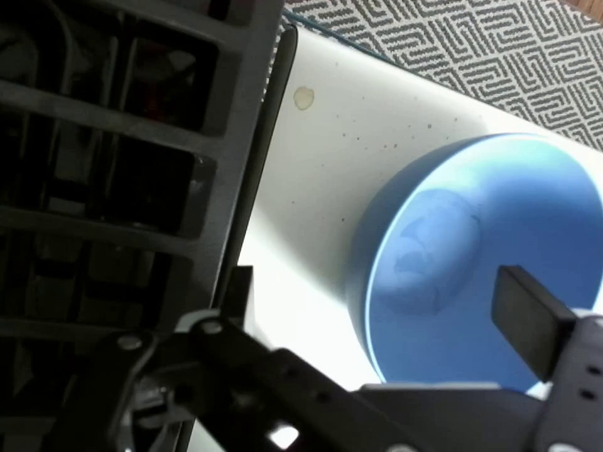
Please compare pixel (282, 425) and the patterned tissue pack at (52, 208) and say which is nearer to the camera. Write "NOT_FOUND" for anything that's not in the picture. NOT_FOUND
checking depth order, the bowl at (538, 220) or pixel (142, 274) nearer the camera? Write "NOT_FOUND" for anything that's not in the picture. pixel (142, 274)
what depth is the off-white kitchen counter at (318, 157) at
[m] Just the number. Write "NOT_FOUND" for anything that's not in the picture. 0.277
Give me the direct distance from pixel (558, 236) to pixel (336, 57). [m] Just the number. 0.181
